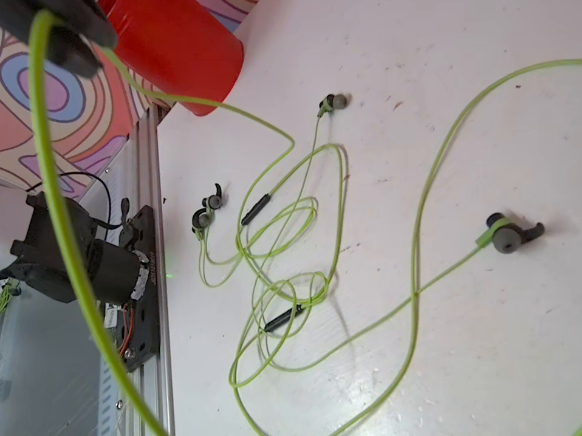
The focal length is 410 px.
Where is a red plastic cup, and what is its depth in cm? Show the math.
Pixel: (176, 45)
Opposite edges: (134, 69), (197, 1)
Size in pixels = √((197 - 134)² + (69 - 1)²) = 93 px
Physical size ≈ 10.3 cm
Depth = focal length × physical size / size in pixels = 410 × 10.3 / 93 = 45.4 cm
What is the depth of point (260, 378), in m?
0.32
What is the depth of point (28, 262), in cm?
38.7
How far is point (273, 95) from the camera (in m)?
0.44
